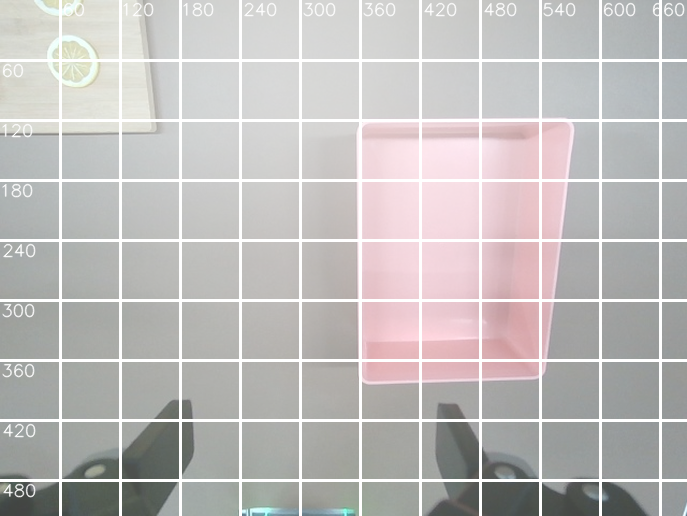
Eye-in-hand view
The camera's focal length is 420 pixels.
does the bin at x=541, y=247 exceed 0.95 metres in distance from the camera No
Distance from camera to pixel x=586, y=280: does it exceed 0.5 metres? Yes
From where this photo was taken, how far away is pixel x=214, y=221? 0.573 metres
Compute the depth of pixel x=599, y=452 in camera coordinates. 0.683 metres
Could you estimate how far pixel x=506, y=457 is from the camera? 0.679 metres
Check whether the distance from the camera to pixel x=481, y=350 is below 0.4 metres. No
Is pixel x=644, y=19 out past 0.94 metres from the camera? No
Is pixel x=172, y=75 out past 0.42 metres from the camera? Yes
